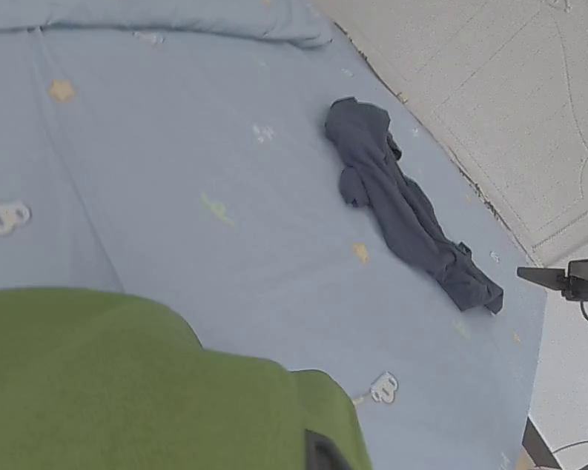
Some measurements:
Query: How far off is point (466, 334) from whoever took this picture? [millimetres] Tell me briefly.
Result: The distance between the lens and point (466, 334) is 617 mm.
Query: please estimate depth for point (537, 350)
[millimetres] Tell me briefly.
Result: The range from the camera to point (537, 350) is 759 mm.
Query: How much distance separates the camera from point (330, 47)? [millimetres] Tell me briefly.
Result: Point (330, 47) has a depth from the camera of 1061 mm.
Query: What's the depth to point (531, 140)? [millimetres] Tell me briefly.
Result: Point (531, 140) appears at a camera distance of 1007 mm.
Query: Estimate depth: point (494, 78). [millimetres] Tell me briefly.
Result: Along the camera's viewing axis, point (494, 78) is 1017 mm out.
Query: How far into the scene is point (449, 169), counting from the camera? [millimetres] Tell me briefly.
Result: The camera sees point (449, 169) at a depth of 1057 mm.
